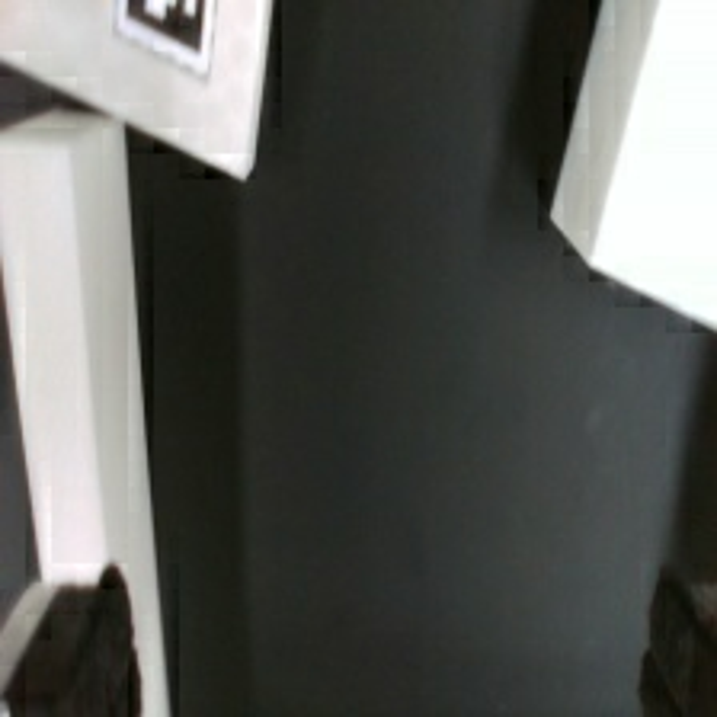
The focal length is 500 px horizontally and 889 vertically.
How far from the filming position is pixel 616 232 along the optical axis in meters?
0.128

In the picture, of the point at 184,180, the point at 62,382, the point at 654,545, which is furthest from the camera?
the point at 654,545

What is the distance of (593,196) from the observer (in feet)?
0.436

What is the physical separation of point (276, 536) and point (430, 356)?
6.6 cm

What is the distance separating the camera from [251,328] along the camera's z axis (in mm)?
165

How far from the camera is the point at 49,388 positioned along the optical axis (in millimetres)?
134

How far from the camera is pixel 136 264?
160 millimetres

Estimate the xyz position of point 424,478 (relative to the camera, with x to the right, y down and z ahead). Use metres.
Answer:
(0.021, 0.025, 0.177)

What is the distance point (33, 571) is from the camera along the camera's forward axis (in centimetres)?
18.3

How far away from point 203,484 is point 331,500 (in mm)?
45

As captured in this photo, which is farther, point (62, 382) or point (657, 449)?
point (657, 449)

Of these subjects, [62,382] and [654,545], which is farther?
[654,545]

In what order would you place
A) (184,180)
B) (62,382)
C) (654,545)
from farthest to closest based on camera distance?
(654,545) > (184,180) > (62,382)

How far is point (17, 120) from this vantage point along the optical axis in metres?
0.150

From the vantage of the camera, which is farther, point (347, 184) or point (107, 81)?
point (347, 184)

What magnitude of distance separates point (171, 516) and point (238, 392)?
1.49 inches

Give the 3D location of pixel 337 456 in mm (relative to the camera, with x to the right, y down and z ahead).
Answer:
(-9, 20, 175)

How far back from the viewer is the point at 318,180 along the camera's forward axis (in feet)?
0.510

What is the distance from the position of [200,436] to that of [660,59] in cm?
14.8

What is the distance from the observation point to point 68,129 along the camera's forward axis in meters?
0.130

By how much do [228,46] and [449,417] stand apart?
0.095m

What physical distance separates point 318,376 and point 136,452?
0.061 metres

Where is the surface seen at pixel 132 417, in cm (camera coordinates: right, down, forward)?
(-7.4, 1.2, 16.3)
